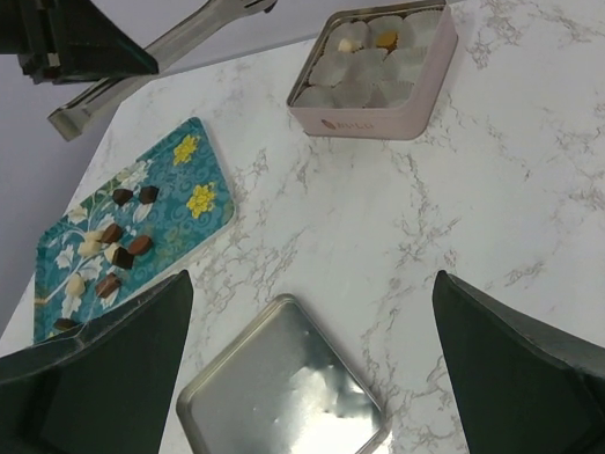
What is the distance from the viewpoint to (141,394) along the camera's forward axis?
109 millimetres

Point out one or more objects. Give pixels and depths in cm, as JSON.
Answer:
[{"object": "tin", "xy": [370, 125], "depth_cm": 54.8}]

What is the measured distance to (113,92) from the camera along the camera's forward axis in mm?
403

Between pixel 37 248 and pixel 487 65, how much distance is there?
0.783 metres

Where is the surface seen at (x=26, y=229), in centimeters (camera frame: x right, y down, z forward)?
(-52.4, 0.5, 86.5)

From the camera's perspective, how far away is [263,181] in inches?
24.97

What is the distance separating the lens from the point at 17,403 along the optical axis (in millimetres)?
65

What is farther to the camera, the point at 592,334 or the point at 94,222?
the point at 94,222

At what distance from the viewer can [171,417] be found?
1.705 feet

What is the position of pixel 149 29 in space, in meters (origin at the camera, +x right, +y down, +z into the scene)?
(-0.291, -0.377, 0.861)

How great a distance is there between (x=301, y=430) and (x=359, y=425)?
0.061 metres

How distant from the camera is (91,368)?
8.6cm

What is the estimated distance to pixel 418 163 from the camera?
0.522 m

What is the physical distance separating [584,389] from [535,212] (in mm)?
410

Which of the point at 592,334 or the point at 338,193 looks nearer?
the point at 592,334

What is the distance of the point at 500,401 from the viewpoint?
0.312 feet

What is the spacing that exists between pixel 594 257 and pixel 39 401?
43.1 centimetres

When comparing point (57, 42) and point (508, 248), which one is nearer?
point (57, 42)
